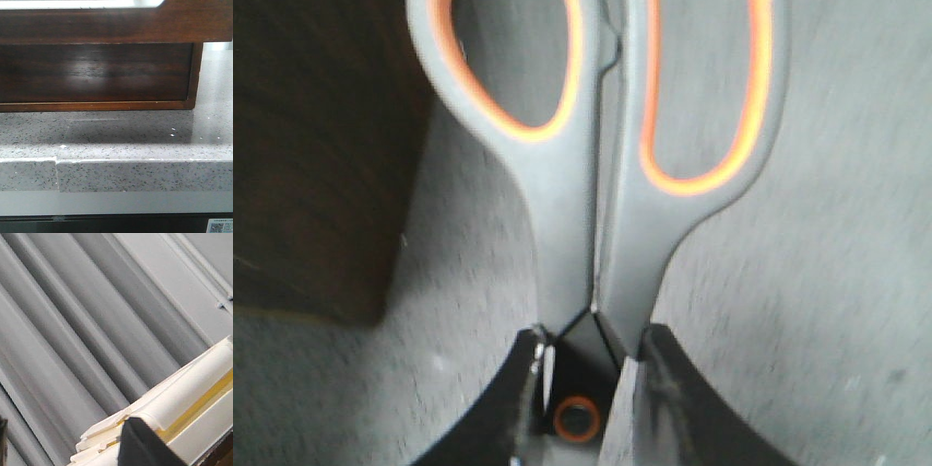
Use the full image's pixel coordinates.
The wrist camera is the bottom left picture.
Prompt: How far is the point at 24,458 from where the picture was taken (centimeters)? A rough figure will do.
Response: 86cm, roughly.

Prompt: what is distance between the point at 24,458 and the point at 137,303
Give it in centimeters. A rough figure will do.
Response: Somewhere around 56cm.

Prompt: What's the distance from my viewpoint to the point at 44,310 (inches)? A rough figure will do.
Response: Depth: 39in.

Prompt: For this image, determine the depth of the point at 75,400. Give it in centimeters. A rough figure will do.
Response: Roughly 92cm from the viewpoint.

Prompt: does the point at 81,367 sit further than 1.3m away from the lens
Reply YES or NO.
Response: NO.

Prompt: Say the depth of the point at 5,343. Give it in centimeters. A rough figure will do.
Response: Somewhere near 94cm.

